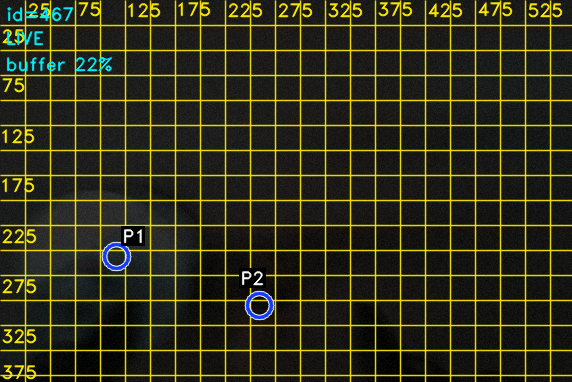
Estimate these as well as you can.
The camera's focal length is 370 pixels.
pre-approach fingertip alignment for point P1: left: 9.7cm, then up: 0.4cm
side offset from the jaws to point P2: right: 0.5cm
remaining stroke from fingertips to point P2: 3.8cm
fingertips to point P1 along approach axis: 9.2cm
